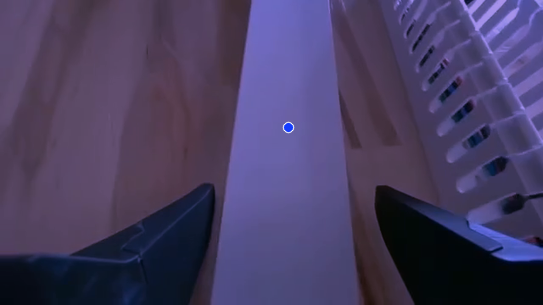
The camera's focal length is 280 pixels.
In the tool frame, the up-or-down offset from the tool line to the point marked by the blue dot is 0.023 m up.
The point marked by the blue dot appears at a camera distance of 0.125 m.
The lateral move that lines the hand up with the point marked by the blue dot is 0.003 m left.
